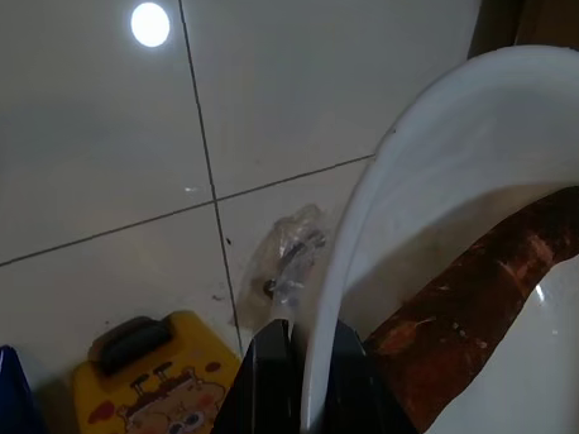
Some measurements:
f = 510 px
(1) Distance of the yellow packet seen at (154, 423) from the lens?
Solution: ~49.5 cm.
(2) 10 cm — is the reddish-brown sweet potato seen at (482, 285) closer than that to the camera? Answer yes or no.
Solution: No.
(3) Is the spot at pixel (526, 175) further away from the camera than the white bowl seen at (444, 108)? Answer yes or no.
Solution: Yes.
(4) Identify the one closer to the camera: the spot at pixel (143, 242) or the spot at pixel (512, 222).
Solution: The spot at pixel (512, 222).
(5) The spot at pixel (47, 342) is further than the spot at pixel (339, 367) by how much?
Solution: ~52.3 cm.
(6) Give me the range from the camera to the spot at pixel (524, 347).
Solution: ~16.7 cm.
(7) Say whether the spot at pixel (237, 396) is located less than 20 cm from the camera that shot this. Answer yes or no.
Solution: Yes.
